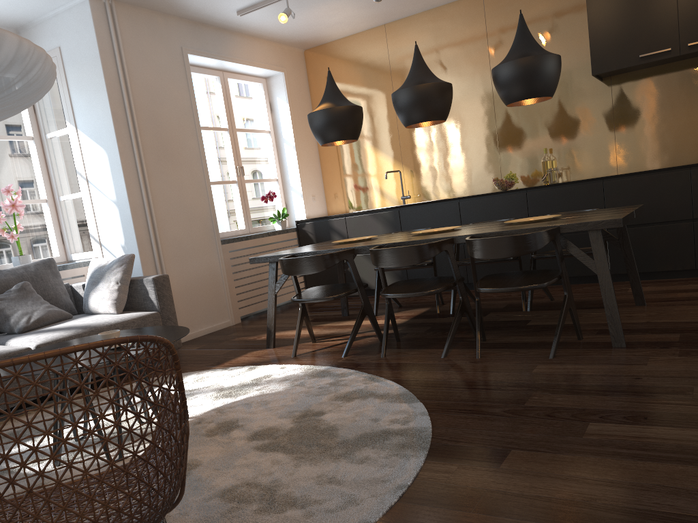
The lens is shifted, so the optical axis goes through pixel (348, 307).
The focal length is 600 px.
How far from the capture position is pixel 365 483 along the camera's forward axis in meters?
2.02

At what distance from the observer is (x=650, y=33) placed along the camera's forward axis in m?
4.77

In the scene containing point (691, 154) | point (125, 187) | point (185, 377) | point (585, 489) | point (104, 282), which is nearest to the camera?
point (585, 489)

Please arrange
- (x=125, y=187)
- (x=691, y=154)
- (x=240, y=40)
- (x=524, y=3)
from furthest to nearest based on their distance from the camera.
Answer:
(x=240, y=40)
(x=524, y=3)
(x=691, y=154)
(x=125, y=187)

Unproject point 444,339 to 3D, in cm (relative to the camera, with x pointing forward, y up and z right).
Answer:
(394, -21, 63)

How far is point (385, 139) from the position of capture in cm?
664

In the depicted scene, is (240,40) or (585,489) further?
(240,40)

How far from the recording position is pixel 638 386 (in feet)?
8.47

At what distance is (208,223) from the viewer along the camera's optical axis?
218 inches

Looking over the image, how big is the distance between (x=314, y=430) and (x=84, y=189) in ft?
11.6

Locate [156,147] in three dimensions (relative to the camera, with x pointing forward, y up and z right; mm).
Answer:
(5059, 1339, -1616)

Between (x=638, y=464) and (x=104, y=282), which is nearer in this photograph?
(x=638, y=464)

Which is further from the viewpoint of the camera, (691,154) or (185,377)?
(691,154)

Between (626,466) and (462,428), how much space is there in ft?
2.14

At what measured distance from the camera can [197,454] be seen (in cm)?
250

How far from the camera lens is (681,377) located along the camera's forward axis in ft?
8.57

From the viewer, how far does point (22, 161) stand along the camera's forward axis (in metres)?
47.7

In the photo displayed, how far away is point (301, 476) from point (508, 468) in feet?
2.36

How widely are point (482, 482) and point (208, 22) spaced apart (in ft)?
16.8

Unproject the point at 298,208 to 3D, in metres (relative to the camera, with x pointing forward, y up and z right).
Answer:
(6.85, 1.12, -0.58)

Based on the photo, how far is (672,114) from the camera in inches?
205

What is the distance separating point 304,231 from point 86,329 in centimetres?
315

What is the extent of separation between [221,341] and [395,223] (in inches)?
84.4
